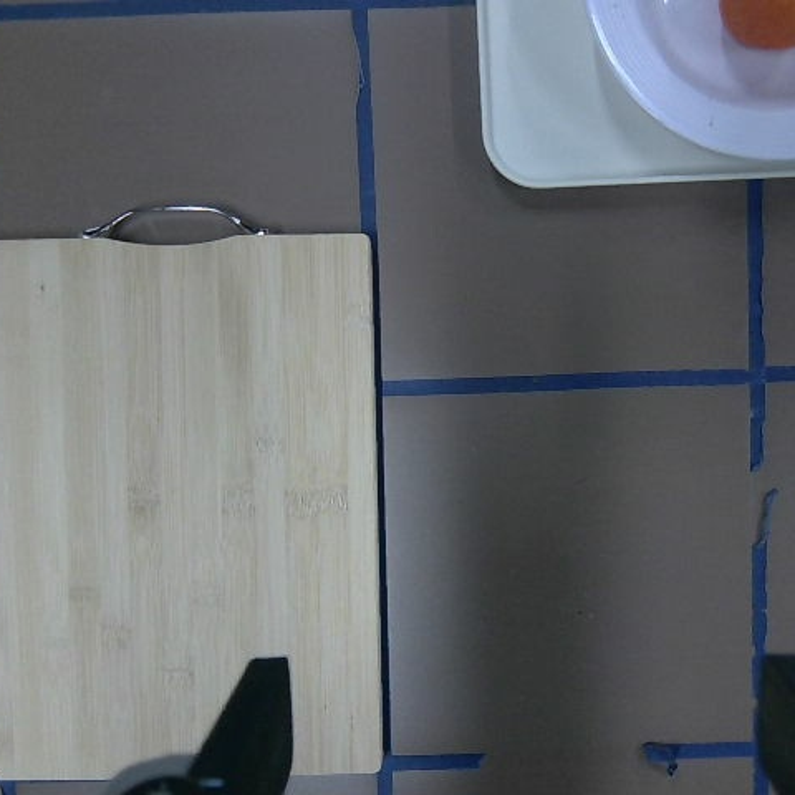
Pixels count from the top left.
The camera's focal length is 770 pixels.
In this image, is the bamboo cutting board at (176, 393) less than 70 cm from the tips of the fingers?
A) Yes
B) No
A
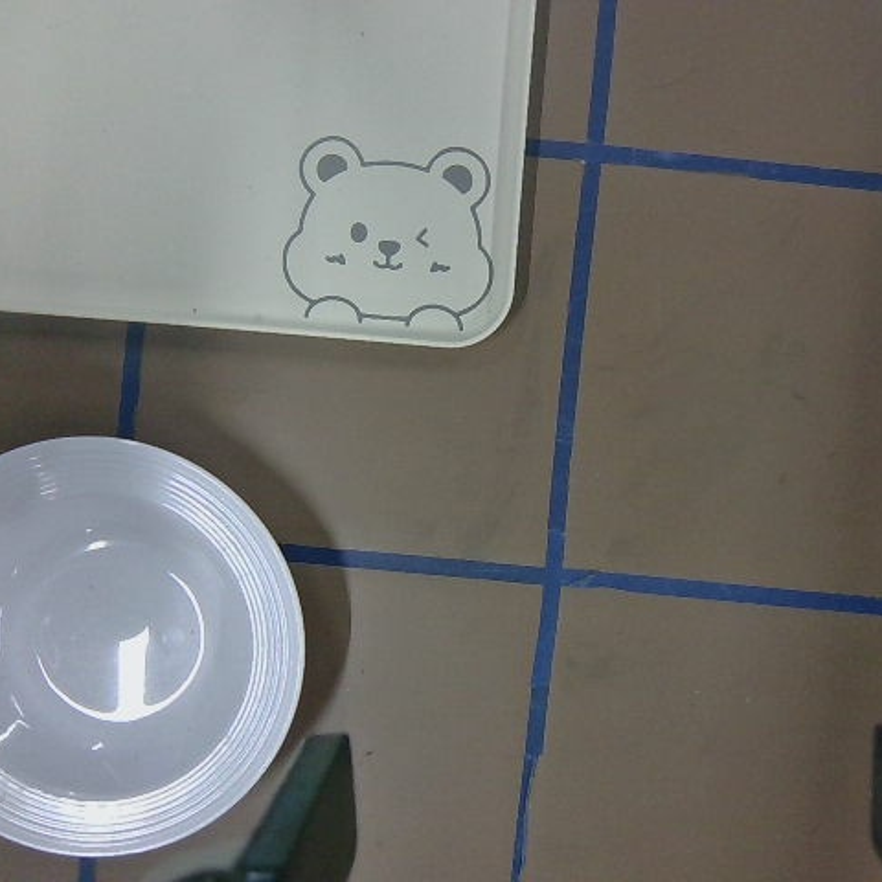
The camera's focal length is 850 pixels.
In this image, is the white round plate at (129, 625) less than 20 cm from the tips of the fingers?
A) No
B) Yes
A
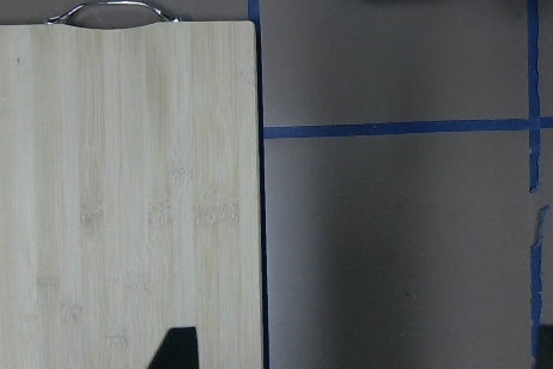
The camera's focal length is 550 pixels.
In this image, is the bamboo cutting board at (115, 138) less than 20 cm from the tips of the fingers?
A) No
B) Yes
A
